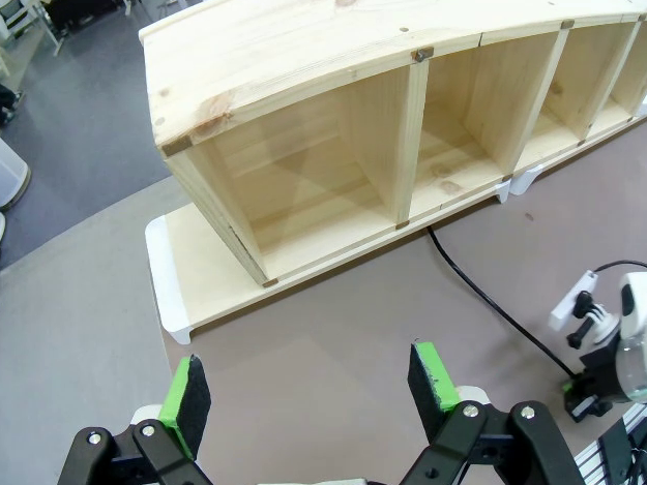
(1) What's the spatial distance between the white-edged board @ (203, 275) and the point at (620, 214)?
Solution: About 71.8cm, straight-line.
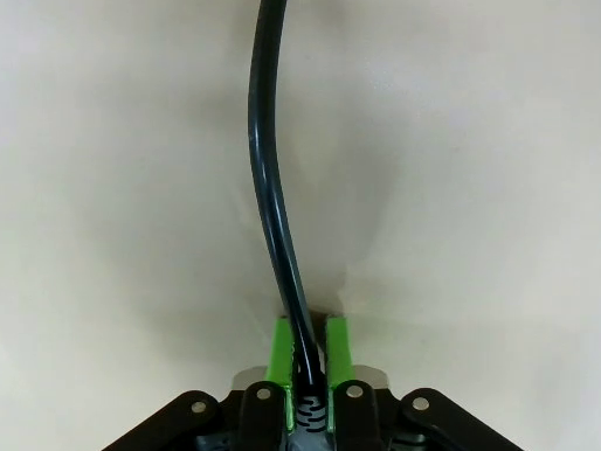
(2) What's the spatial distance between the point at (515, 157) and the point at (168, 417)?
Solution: About 13.1cm, straight-line.
